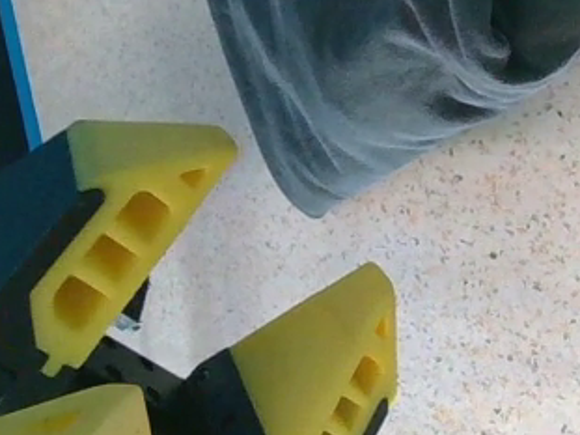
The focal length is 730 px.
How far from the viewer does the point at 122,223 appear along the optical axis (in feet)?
0.550

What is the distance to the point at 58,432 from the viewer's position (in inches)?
3.21

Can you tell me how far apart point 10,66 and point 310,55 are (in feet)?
1.897

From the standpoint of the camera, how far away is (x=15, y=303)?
0.155m

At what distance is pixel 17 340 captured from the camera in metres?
0.157

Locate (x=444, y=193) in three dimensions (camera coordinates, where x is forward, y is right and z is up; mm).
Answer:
(326, 70, 11)

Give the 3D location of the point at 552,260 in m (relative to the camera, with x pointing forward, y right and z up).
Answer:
(0.286, 0.106, -0.017)

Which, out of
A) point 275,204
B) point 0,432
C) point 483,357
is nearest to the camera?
point 0,432

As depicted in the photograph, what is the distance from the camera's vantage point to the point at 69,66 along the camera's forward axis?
0.655 meters

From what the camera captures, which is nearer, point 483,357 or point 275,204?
point 483,357

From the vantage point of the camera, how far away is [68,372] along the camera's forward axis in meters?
0.165

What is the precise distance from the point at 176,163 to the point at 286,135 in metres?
0.219

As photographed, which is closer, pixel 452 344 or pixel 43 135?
pixel 452 344

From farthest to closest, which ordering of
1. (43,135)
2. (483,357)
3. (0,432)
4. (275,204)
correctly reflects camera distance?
(43,135) → (275,204) → (483,357) → (0,432)

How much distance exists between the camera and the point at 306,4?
31.4cm

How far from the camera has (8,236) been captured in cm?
16.4

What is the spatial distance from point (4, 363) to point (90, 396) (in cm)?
7.5

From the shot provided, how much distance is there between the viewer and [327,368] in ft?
0.703

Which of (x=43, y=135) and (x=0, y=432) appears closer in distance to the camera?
(x=0, y=432)

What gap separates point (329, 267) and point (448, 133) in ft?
0.458

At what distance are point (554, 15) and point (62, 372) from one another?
0.181m

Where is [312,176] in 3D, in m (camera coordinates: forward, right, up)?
(0.377, 0.012, 0.022)
